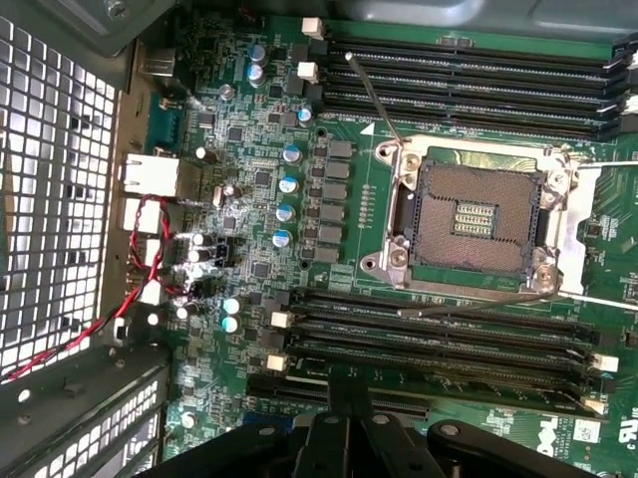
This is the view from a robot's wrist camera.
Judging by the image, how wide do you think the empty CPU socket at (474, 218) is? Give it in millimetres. around 58 millimetres
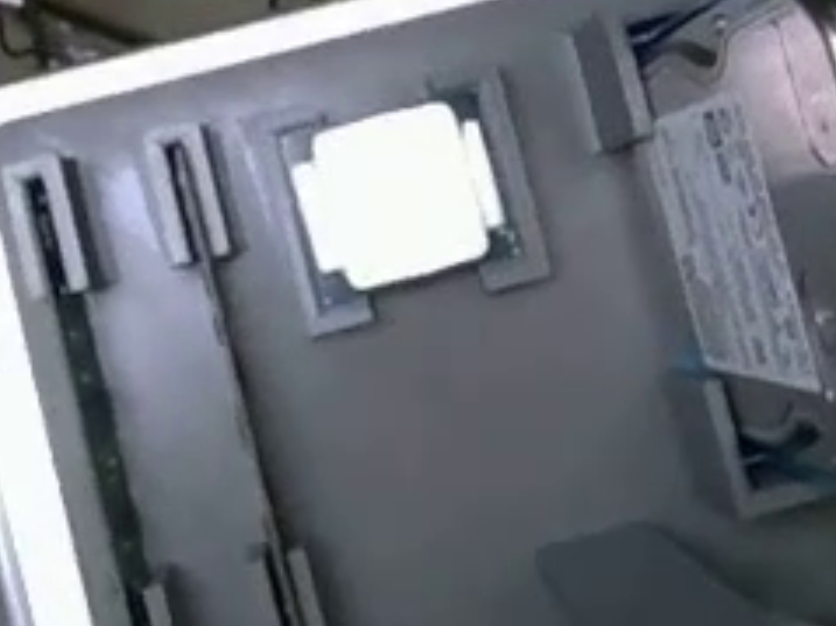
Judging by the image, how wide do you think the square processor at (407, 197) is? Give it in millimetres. around 50 millimetres
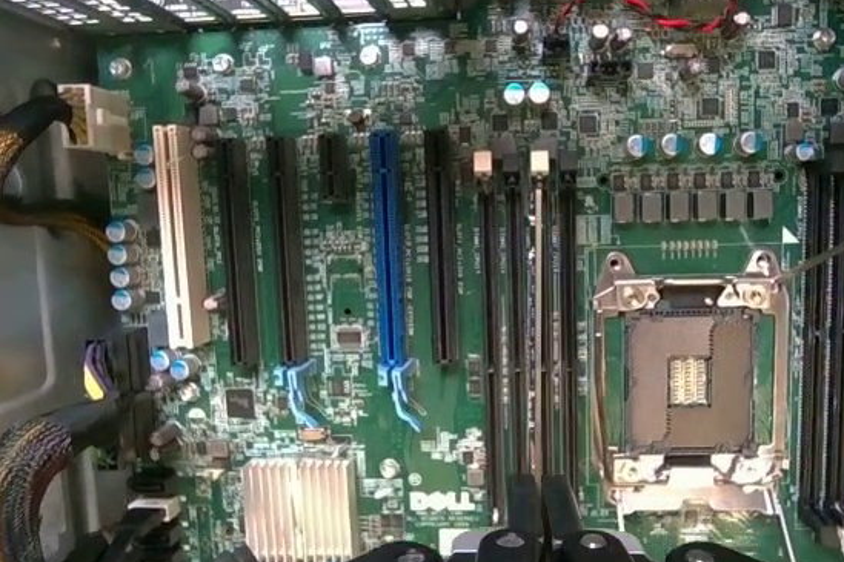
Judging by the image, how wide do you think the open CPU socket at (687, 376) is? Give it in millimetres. around 75 millimetres
